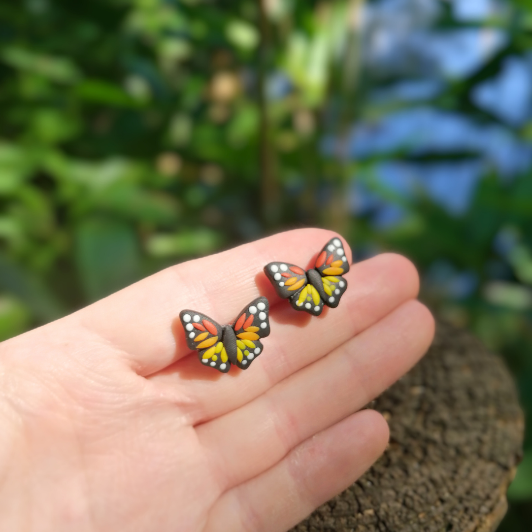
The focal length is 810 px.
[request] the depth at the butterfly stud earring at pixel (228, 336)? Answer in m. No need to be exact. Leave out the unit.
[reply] 0.21
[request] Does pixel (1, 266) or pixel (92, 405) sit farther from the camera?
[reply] pixel (1, 266)
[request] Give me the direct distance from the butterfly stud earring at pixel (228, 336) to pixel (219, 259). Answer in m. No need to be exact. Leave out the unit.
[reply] 0.02
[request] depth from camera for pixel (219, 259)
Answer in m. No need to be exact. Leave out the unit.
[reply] 0.22
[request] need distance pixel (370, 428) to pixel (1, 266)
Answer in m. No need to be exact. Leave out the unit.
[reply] 0.17
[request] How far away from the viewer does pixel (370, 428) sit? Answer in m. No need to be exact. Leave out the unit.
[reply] 0.22
